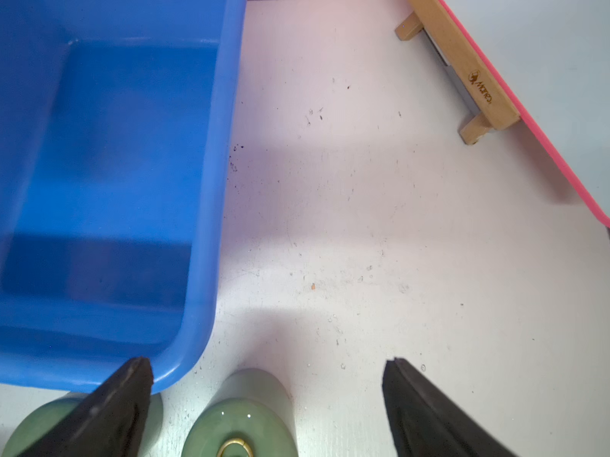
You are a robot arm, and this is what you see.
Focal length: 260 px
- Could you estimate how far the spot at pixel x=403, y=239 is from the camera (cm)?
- 30.1 cm
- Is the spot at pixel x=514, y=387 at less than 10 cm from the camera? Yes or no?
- No
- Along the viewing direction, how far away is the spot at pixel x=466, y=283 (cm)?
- 29.7 cm
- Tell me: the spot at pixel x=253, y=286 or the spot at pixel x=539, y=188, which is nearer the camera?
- The spot at pixel x=253, y=286
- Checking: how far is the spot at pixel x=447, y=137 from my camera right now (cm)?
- 33.6 cm
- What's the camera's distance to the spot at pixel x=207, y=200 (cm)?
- 16.1 cm
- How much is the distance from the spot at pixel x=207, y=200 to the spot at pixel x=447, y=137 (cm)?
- 30.5 cm
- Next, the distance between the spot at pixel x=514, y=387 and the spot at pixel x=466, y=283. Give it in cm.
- 9.7 cm
